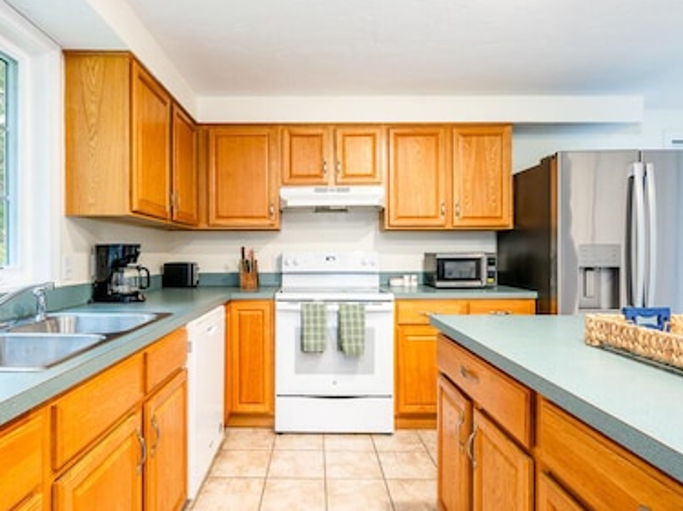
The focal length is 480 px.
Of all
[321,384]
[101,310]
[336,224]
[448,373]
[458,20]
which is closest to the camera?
[448,373]

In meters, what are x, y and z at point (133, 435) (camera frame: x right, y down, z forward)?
(-0.62, 0.54, 1.38)

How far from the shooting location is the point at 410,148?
3.44m

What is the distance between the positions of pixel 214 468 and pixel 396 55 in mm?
2455

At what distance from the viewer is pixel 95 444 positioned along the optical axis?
1137 millimetres

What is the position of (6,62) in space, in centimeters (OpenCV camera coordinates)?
(-140, -80, 199)

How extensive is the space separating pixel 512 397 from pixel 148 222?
227cm

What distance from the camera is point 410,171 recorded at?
11.3ft

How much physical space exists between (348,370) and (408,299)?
583 millimetres

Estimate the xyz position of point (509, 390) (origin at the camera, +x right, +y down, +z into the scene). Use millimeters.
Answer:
(404, 331, 1186)

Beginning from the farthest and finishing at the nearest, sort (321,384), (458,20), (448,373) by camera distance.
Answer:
1. (321,384)
2. (458,20)
3. (448,373)

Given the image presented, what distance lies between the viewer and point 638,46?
280 centimetres

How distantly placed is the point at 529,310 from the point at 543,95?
1.51 meters

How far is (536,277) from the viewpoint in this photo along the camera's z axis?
3.20 metres

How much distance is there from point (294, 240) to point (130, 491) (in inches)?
97.6

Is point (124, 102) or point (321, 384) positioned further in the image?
point (321, 384)

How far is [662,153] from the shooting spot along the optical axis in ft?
9.93

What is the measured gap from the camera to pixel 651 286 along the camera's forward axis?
2.93m

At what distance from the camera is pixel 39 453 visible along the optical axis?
2.95 feet

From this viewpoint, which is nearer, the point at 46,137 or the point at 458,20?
the point at 46,137

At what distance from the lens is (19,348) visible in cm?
148

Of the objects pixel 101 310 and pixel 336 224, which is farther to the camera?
pixel 336 224

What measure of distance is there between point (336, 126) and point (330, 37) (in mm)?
889
